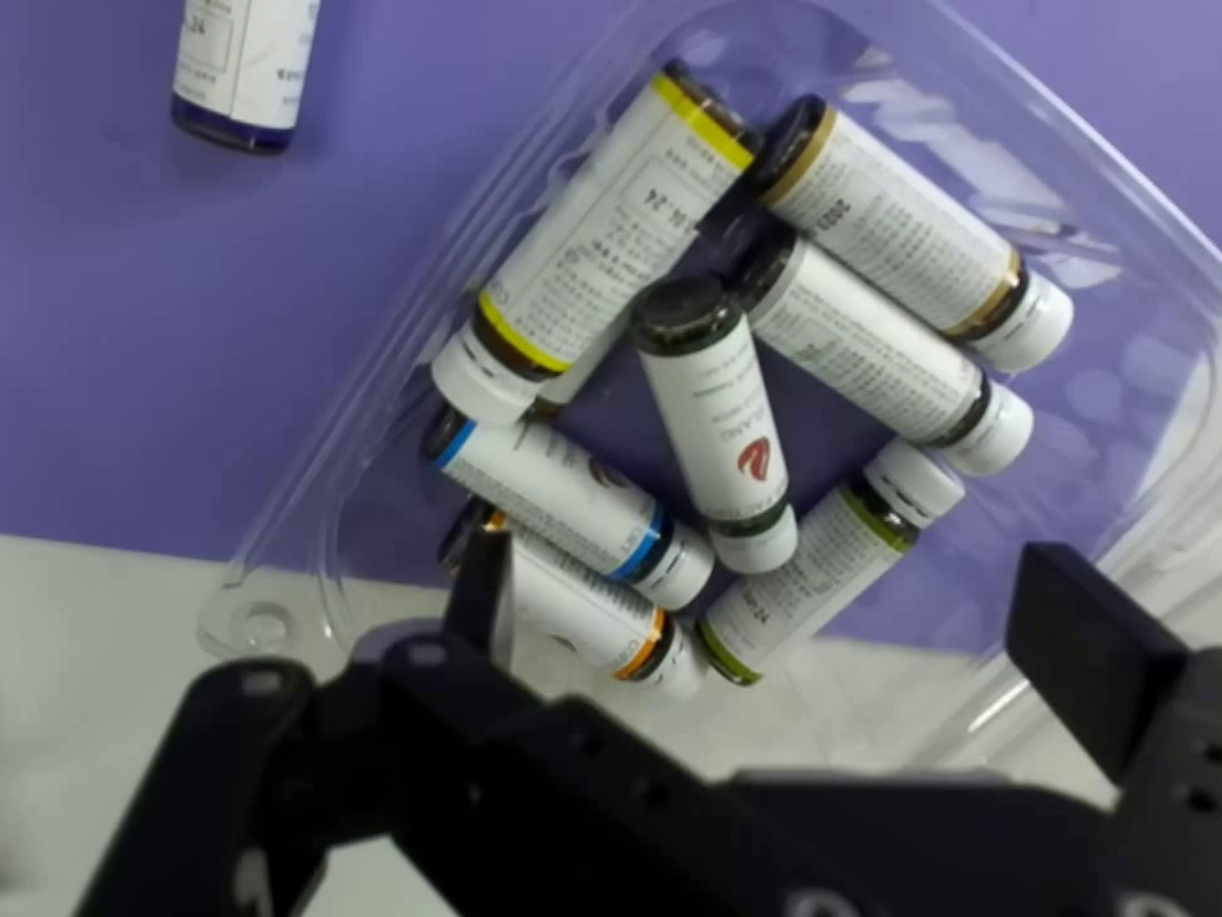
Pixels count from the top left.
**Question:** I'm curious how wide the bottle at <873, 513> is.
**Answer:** ~2.1 cm

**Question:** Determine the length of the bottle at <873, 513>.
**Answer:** ~7.9 cm

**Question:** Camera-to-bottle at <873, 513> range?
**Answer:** ~23.2 cm

